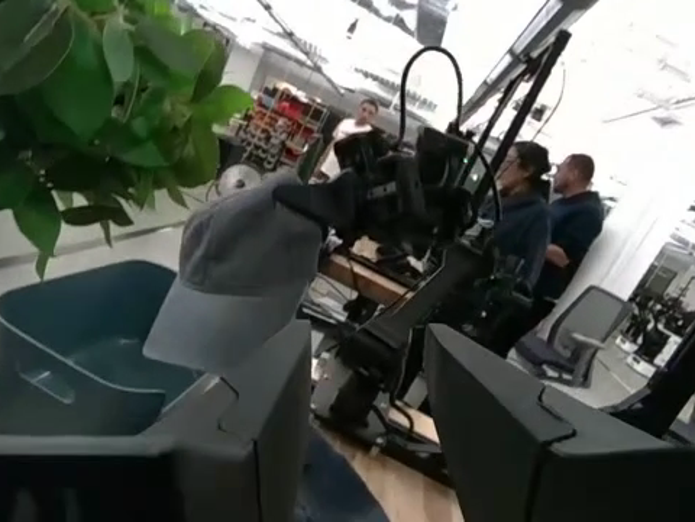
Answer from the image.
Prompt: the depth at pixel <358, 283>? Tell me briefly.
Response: The camera is separated from pixel <358, 283> by 5.9 ft.

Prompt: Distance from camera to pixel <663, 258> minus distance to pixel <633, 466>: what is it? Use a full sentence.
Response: The distance from the camera to pixel <663, 258> minus the distance to pixel <633, 466> comes out to 13.7 ft.

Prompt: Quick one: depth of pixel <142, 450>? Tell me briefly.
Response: The camera's distance to pixel <142, 450> comes out to 0.1 ft.

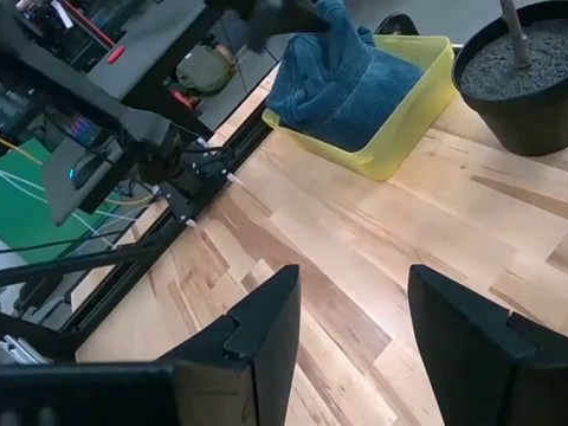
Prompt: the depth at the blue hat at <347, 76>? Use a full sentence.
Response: The camera is separated from the blue hat at <347, 76> by 1.6 ft.

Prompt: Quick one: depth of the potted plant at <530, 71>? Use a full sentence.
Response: The camera's distance to the potted plant at <530, 71> comes out to 1.0 ft.

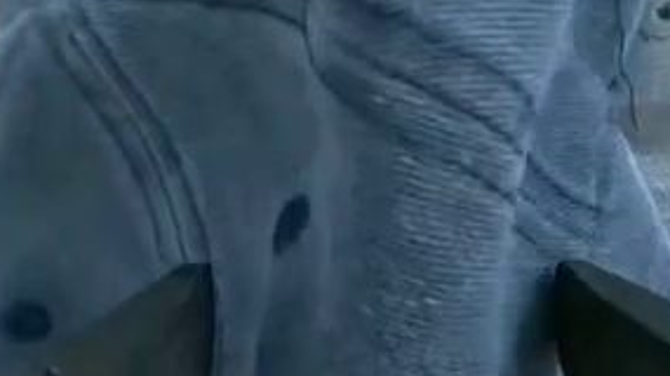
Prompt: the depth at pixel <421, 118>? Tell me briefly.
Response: The camera is separated from pixel <421, 118> by 0.3 ft.

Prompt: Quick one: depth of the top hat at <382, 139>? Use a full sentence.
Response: The camera's distance to the top hat at <382, 139> comes out to 0.3 ft.

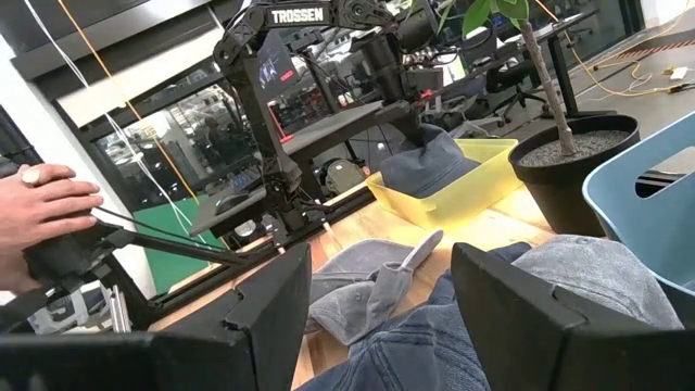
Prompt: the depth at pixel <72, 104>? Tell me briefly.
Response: The camera is separated from pixel <72, 104> by 10.8 ft.

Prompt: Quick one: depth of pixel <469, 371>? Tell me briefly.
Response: The camera's distance to pixel <469, 371> comes out to 0.5 ft.

